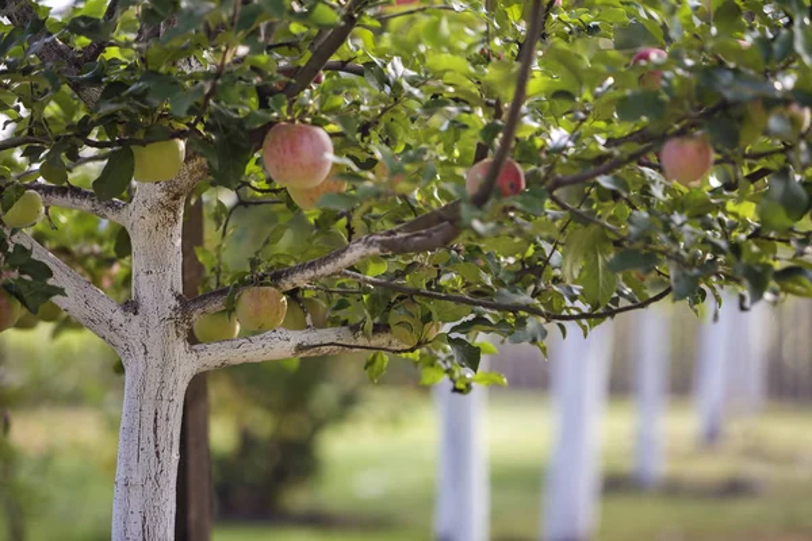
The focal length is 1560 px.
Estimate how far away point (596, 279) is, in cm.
165.5
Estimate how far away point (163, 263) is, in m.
1.887
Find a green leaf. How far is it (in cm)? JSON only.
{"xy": [115, 175], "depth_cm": 170.6}
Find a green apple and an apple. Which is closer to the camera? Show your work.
Green apple: at (261, 309), depth ≈ 183.7 cm
Apple: at (298, 154), depth ≈ 162.9 cm
Comparison: 162.9 < 183.7
Closer: apple
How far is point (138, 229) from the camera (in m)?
1.894
